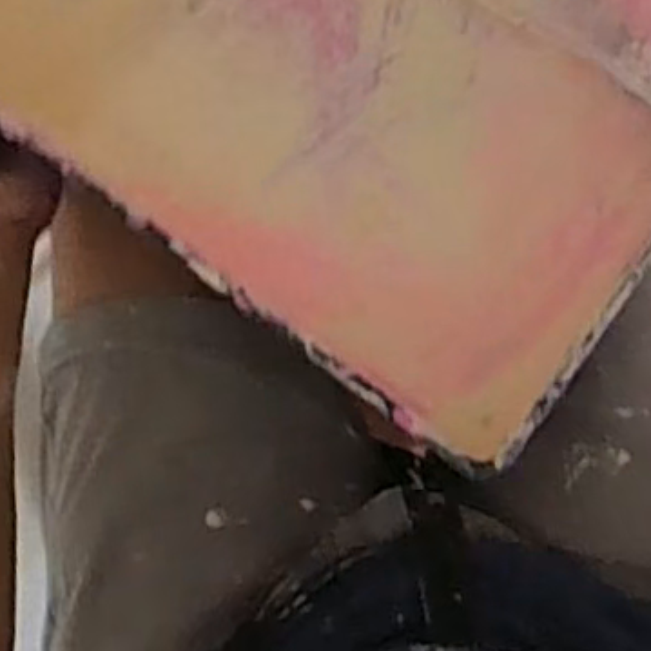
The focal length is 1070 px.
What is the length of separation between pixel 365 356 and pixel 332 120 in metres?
0.111

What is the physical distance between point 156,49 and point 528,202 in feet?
0.615

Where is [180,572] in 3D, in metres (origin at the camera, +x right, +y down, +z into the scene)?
(-0.062, 0.107, 0.495)

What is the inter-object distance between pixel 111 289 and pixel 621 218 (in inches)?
9.45

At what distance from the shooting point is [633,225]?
18.95 inches

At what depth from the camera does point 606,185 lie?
1.591 feet

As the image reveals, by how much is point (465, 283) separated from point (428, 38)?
118 millimetres

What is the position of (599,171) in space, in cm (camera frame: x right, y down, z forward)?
(12.8, -7.2, 48.5)

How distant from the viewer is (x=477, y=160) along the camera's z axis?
0.487 m

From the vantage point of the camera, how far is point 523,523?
0.485 m

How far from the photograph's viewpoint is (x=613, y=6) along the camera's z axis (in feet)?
1.567

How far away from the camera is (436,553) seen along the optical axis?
474mm

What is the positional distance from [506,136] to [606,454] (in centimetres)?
15.2

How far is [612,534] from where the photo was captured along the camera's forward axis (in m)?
0.478

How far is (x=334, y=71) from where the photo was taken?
1.630 ft

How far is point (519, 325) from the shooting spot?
1.583 ft

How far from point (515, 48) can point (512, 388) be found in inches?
6.24

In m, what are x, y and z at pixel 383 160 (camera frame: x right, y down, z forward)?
(0.027, -0.076, 0.490)
